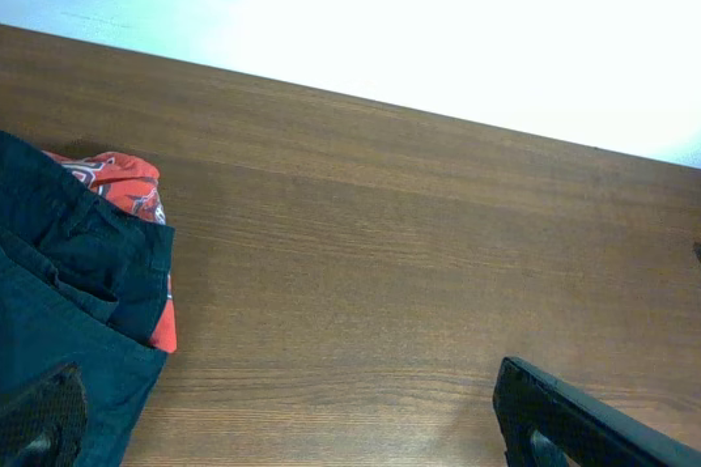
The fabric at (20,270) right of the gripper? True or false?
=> False.
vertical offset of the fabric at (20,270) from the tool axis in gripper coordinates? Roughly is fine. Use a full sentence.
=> In the gripper frame, the vertical correction needed to align with the fabric at (20,270) is 9 cm down.
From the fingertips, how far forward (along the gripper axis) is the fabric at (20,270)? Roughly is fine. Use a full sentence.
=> Measured along the approach axis, the fingertips are short of the fabric at (20,270) by 19 cm.
